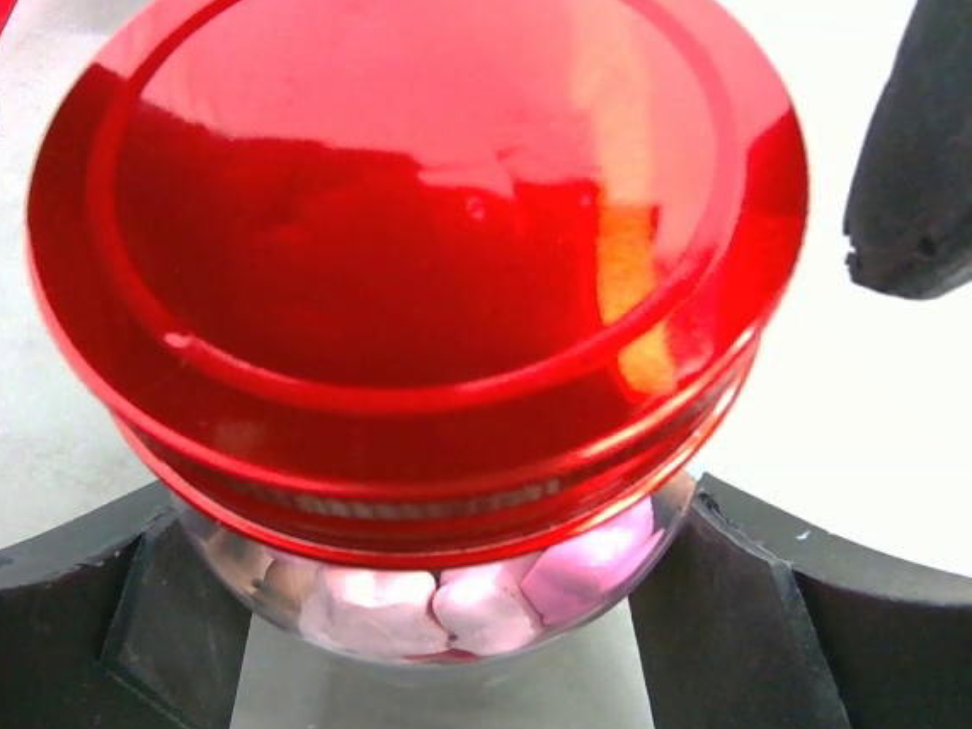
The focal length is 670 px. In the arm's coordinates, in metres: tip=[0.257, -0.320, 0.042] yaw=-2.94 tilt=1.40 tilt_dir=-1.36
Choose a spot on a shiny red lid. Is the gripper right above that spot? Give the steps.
Shiny red lid: pixel (411, 201)
Spot straight below the gripper: (440, 440)
Offset right in the image ~ 0.006 m (as if seen from straight overhead; perspective puts the point's pixel left of the landing spot)
Offset up in the image ~ -0.023 m (as if seen from straight overhead; perspective puts the point's pixel above the landing spot)
Image right, in the arm's axes = (cos(yaw), sin(yaw)) = (cos(-2.94), sin(-2.94)) = (-0.980, -0.200)
Image up, in the arm's axes = (-sin(yaw), cos(yaw)) = (0.200, -0.980)
Move = offset right * image right + offset up * image up = 0.006 * (-0.980, -0.200) + (-0.023) * (0.200, -0.980) = (-0.010, 0.021) m
Target = tip + move = (0.257, -0.320) + (-0.010, 0.021) = (0.247, -0.299) m
Distance to move = sqrt((-0.010)**2 + 0.021**2) = 0.023 m
Lined up (within 0.02 m)? 0.023 >= 0.02, so no
